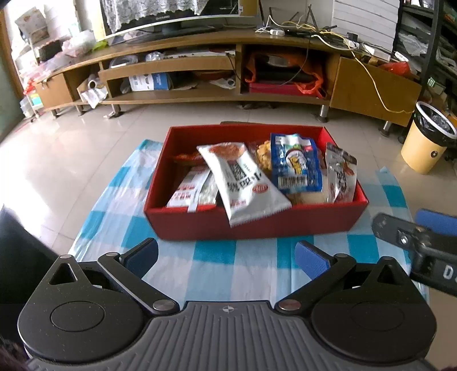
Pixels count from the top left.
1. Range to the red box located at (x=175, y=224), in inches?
9.9 in
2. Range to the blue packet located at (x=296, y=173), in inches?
10.7 in
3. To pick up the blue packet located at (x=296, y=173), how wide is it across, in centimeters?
6.7 cm
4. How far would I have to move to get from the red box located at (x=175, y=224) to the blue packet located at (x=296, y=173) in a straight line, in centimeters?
16.8 cm
